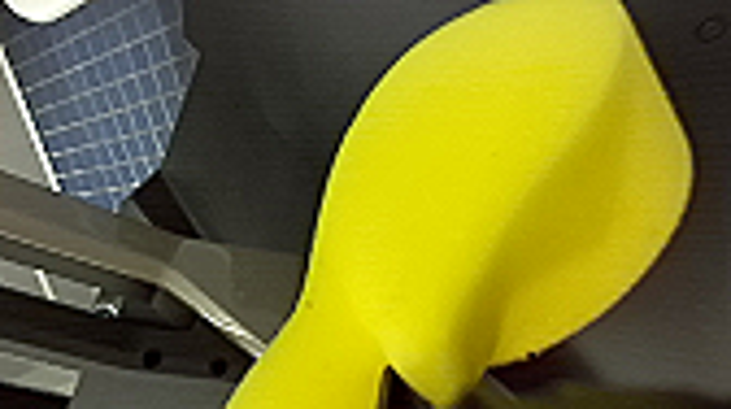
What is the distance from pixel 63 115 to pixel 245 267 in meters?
0.938

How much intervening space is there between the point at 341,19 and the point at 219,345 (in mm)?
199

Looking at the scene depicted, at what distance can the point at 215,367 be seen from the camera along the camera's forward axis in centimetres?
18.8

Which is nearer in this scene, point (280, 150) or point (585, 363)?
point (585, 363)

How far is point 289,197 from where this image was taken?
1.031 feet

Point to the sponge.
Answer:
(489, 219)

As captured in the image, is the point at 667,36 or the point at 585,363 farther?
the point at 585,363

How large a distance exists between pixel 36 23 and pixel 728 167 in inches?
44.46

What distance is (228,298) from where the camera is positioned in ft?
0.641

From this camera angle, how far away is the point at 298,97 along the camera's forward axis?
10.54 inches

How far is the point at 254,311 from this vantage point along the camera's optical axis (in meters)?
0.195

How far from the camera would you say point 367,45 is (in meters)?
0.230

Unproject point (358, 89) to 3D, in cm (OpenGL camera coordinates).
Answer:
(0.2, 7.5, -24.1)

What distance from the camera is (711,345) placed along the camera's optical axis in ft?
0.538

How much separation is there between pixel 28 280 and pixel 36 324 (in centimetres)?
101.0

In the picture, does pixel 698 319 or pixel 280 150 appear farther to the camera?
pixel 280 150

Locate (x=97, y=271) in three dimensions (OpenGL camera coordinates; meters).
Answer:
(-0.131, -0.033, -0.192)

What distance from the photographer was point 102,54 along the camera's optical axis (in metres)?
0.756
